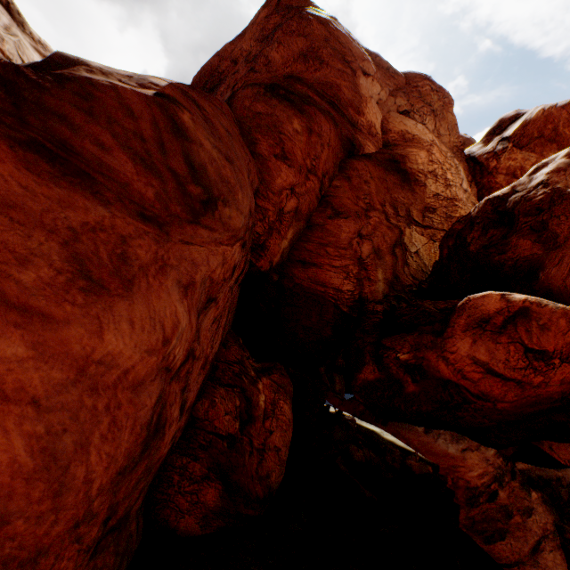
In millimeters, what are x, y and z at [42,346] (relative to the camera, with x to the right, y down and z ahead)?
(-5033, 1284, 5910)

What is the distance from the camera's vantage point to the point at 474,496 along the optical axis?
38.7 feet

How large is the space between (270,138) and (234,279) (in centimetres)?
781

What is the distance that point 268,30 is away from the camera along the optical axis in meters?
22.0

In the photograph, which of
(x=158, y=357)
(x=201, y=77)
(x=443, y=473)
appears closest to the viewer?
(x=158, y=357)

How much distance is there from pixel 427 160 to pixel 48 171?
766 inches

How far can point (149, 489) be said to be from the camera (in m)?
10.4

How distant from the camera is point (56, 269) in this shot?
242 inches

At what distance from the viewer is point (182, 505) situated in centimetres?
1035

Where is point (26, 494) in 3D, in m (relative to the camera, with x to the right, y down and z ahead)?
(-4.74, 3.84, 5.22)

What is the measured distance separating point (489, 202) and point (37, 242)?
15.9 m

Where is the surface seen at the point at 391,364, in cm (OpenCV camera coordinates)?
(425, 318, 1138)

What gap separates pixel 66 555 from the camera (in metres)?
6.12

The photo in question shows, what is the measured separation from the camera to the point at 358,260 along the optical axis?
16312 mm

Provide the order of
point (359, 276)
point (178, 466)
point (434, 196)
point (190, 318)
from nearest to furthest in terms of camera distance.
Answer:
point (190, 318), point (178, 466), point (359, 276), point (434, 196)

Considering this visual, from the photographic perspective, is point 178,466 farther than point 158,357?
Yes

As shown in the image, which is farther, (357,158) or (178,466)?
(357,158)

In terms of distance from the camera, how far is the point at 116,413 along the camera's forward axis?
6.89 metres

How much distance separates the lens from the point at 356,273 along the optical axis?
53.4ft

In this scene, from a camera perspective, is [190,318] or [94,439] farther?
[190,318]

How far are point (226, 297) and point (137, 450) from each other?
646 cm

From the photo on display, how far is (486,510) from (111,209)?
57.3ft

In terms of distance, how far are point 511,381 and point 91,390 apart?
11.7m
